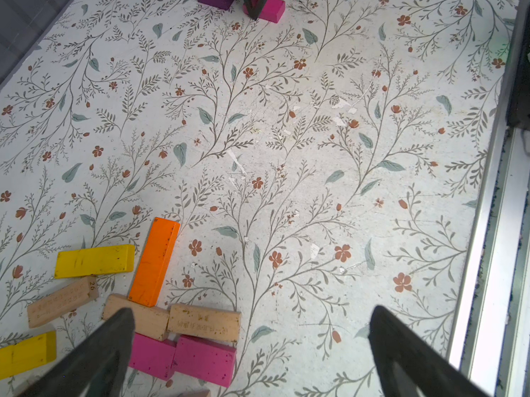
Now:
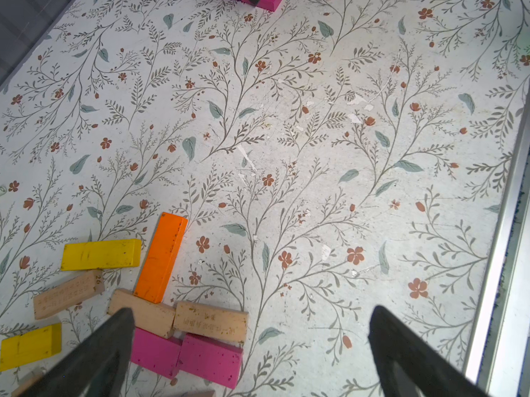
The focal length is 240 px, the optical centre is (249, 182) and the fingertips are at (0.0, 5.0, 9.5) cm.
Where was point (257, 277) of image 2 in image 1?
[249, 277]
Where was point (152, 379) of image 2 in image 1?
[147, 382]
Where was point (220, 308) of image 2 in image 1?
[214, 309]
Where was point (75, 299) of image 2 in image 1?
[69, 306]
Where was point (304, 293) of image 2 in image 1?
[294, 291]
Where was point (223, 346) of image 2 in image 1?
[217, 346]
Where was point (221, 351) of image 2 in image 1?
[215, 351]
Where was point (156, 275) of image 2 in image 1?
[149, 279]
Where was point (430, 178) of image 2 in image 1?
[411, 176]
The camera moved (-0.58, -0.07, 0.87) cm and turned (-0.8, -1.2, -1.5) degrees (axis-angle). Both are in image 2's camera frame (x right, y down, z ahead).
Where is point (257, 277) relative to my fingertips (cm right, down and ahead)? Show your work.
Match in image 1: (249, 277)
Lens distortion: small
Without the rotation = (249, 277) rotated by (0.8, 1.2, 1.5) degrees = (252, 273)
Shift in x = 252 - 257 = -5 px, too small to triangulate
Depth ≈ 25.9 cm
Right of the camera ≈ 0.8 cm
Down from the camera ≈ 9.5 cm
From the fingertips = (right, down, depth) - fingertips = (0.8, 9.5, 25.9) - (0.0, 5.0, 9.5) = (0.8, 4.5, 16.4) cm
Between the fingers? no
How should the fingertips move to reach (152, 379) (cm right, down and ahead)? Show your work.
Match in image 1: (147, 382)
Lens distortion: small
Without the rotation = (147, 382) rotated by (0.8, 1.2, 1.5) degrees = (149, 372)
Shift in y = 372 - 379 = -7 px, too small to triangulate
Depth ≈ 24.5 cm
Right of the camera ≈ -10.0 cm
Down from the camera ≈ 18.9 cm
From the fingertips = (right, down, depth) - fingertips = (-10.0, 18.9, 24.5) - (0.0, 5.0, 9.5) = (-10.0, 13.9, 15.0) cm
Between the fingers? no
